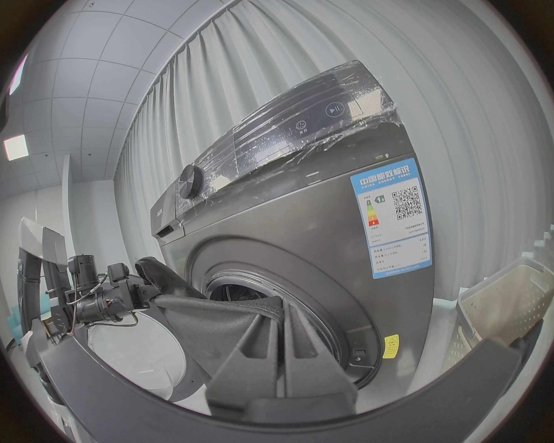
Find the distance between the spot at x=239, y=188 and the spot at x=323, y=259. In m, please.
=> 0.135
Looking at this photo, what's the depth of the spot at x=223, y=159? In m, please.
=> 0.196
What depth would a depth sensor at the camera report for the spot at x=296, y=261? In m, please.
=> 0.180
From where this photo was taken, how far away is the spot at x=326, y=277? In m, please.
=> 0.166
